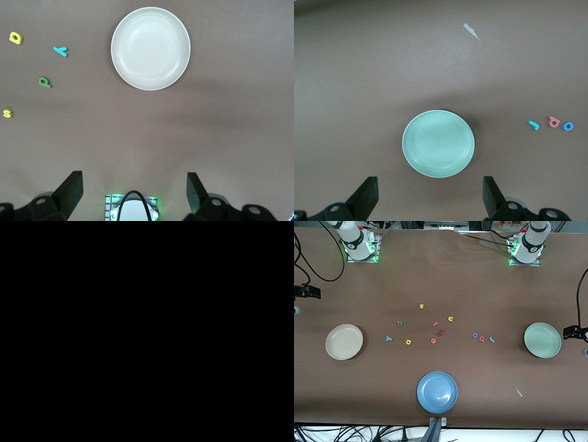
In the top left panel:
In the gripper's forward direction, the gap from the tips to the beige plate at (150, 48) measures 316 mm.
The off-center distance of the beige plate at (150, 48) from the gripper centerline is 21 mm to the right.
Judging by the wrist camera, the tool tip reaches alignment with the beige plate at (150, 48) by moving up.
